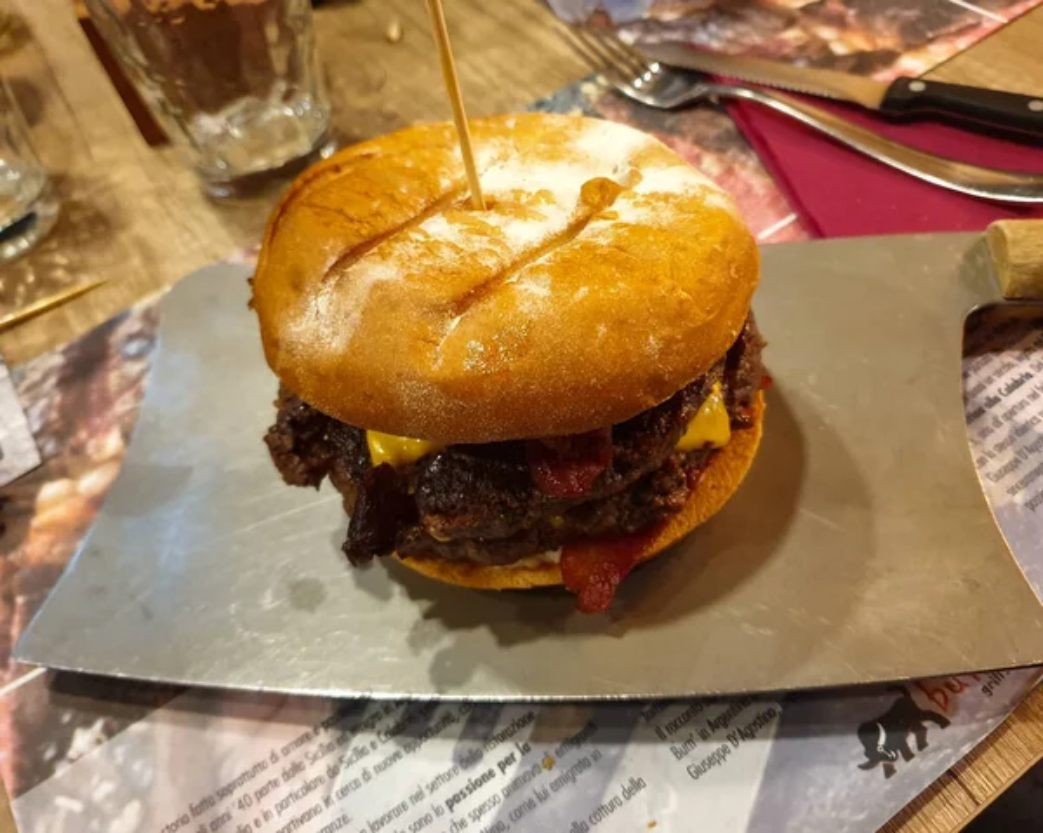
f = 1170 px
larger camera distance pixel <160, 520> or the melted cheese slice at <397, 449>: pixel <160, 520>
shallower of pixel <18, 470> and the toasted bottom bun at <663, 539>: toasted bottom bun at <663, 539>
estimated 3D distance, the melted cheese slice at <397, 449> to the beef patty at <515, 477> (cm): 3.0
